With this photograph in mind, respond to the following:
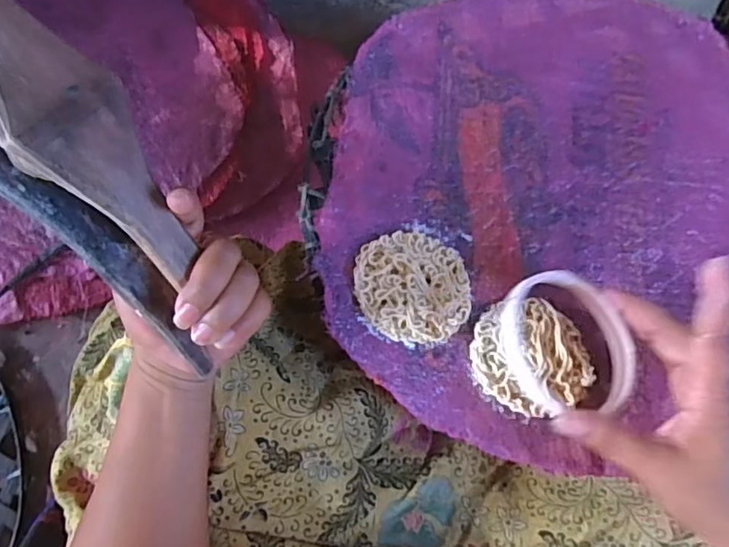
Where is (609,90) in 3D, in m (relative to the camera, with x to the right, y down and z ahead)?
(0.180, -0.141, 0.458)

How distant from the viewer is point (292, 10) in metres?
0.671

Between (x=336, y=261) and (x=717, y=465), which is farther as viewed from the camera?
(x=336, y=261)

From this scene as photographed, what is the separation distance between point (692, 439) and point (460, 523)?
170mm

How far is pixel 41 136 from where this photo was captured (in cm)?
22.5

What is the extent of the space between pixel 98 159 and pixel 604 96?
1.236 feet

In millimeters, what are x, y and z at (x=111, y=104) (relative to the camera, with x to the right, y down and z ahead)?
(-122, -82, 248)

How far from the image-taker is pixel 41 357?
0.533 metres

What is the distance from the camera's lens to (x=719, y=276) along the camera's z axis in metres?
0.318

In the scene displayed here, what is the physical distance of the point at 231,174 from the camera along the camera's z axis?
581 mm

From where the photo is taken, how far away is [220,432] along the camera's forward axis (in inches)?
13.90

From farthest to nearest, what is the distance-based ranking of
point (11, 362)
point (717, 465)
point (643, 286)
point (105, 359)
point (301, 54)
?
point (301, 54) → point (11, 362) → point (643, 286) → point (105, 359) → point (717, 465)

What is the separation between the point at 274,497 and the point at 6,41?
0.300m

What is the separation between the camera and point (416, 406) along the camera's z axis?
37.0cm

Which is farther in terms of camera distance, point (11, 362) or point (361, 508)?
point (11, 362)

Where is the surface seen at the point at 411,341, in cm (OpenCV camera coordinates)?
(2.7, 4.5, 38.2)

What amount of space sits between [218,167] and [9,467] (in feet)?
1.190

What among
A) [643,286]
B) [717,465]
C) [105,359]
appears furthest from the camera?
[643,286]

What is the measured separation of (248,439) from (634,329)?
24.9 cm

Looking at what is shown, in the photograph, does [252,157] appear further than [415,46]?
Yes

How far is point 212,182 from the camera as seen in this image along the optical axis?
570 millimetres

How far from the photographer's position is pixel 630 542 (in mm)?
411

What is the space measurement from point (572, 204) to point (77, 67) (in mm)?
342
